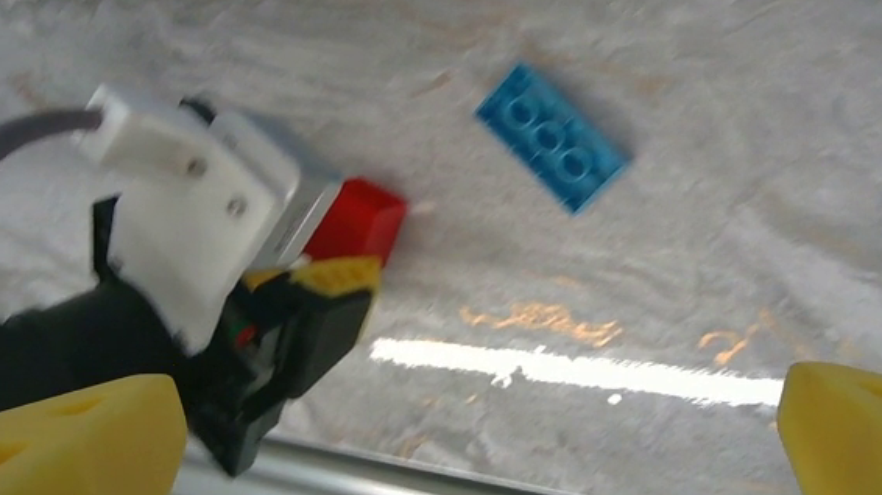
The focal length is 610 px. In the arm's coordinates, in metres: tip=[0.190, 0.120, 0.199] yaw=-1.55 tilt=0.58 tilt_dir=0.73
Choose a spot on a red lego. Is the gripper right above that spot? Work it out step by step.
Red lego: pixel (363, 221)
Where the gripper would land: (649, 241)
Offset right in the picture ≈ -0.126 m
Offset up in the picture ≈ 0.010 m
Picture right, in the arm's axes = (cos(yaw), sin(yaw)) = (cos(-1.55), sin(-1.55)) = (0.021, -1.000)
Picture up, in the arm's axes = (-sin(yaw), cos(yaw)) = (1.000, 0.021)
Move = offset right × picture right + offset up × picture up = -0.126 × (0.021, -1.000) + 0.010 × (1.000, 0.021) = (0.007, 0.126) m
New position = tip + move = (0.190, 0.120) + (0.007, 0.126) = (0.197, 0.246) m
Distance to move = √(0.007² + 0.126²) = 0.126 m
Lined up (within 0.02 m)? 0.126 ≥ 0.02, so no
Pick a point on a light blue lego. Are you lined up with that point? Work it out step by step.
Light blue lego: pixel (529, 115)
Where the gripper would land: (649, 241)
Offset right in the picture ≈ -0.047 m
Offset up in the picture ≈ 0.056 m
Picture right, in the arm's axes = (cos(yaw), sin(yaw)) = (cos(-1.55), sin(-1.55)) = (0.021, -1.000)
Picture up, in the arm's axes = (-sin(yaw), cos(yaw)) = (1.000, 0.021)
Move = offset right × picture right + offset up × picture up = -0.047 × (0.021, -1.000) + 0.056 × (1.000, 0.021) = (0.055, 0.048) m
New position = tip + move = (0.190, 0.120) + (0.055, 0.048) = (0.245, 0.168) m
Distance to move = √(0.055² + 0.048²) = 0.073 m
Lined up (within 0.02 m)? 0.073 ≥ 0.02, so no
